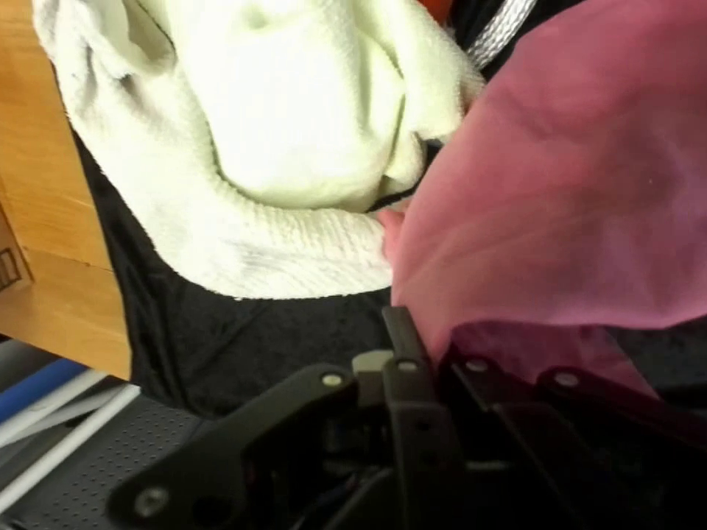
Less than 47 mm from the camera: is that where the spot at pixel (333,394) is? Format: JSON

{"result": false}

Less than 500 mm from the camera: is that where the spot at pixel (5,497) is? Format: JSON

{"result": false}

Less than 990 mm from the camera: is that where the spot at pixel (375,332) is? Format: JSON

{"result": true}

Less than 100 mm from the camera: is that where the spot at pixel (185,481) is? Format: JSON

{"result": true}

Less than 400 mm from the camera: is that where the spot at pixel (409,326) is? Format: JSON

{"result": true}

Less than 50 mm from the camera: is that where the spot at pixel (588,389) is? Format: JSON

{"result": false}

